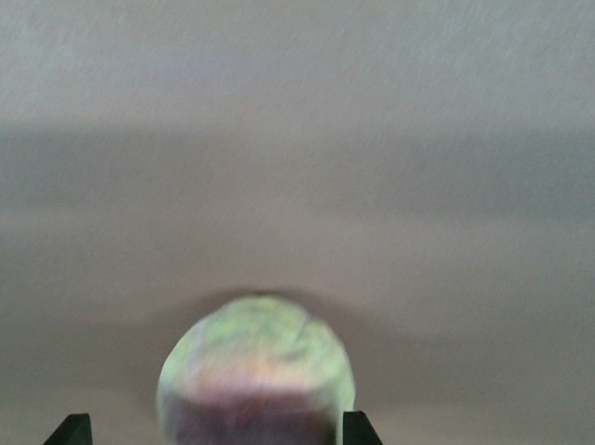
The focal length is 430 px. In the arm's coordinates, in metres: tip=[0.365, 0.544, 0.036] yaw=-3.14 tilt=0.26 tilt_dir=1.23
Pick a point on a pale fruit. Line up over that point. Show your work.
Pale fruit: pixel (255, 400)
Spot straight below the gripper: (217, 420)
Gap right in the picture ≈ 0.015 m
Gap up in the picture ≈ 0.019 m
Picture right, in the arm's axes = (cos(yaw), sin(yaw)) = (cos(-3.14), sin(-3.14)) = (-1.000, -0.002)
Picture up, in the arm's axes = (-sin(yaw), cos(yaw)) = (0.002, -1.000)
Move = gap right × picture right + gap up × picture up = 0.015 × (-1.000, -0.002) + 0.019 × (0.002, -1.000) = (-0.015, -0.019) m
Goal = tip + move = (0.365, 0.544) + (-0.015, -0.019) = (0.350, 0.525) m
Distance to move = √((-0.015)² + (-0.019)²) = 0.024 m
Lined up before the move (within 0.02 m)? 0.024 ≥ 0.02, so no
